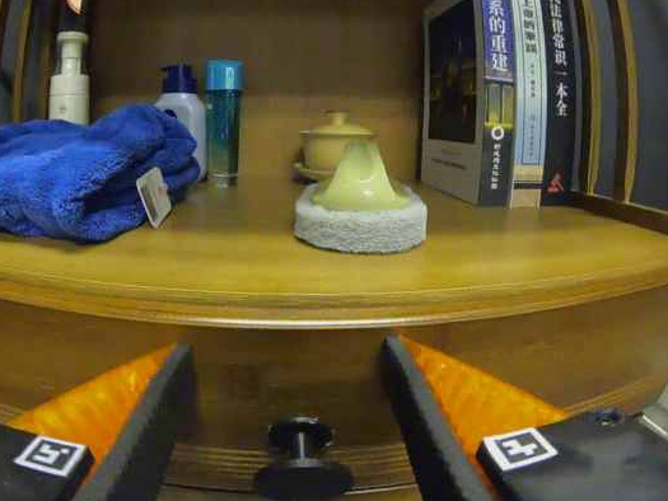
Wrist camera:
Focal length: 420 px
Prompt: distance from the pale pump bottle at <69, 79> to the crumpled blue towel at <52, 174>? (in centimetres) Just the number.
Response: 28.0

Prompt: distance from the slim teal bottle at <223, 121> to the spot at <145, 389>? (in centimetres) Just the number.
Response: 37.1

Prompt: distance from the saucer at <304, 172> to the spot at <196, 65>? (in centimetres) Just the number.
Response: 22.6

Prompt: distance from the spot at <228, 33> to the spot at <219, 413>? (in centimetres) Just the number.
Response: 50.3

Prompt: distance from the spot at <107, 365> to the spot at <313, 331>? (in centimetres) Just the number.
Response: 9.5

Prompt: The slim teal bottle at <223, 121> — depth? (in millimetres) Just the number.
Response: 415

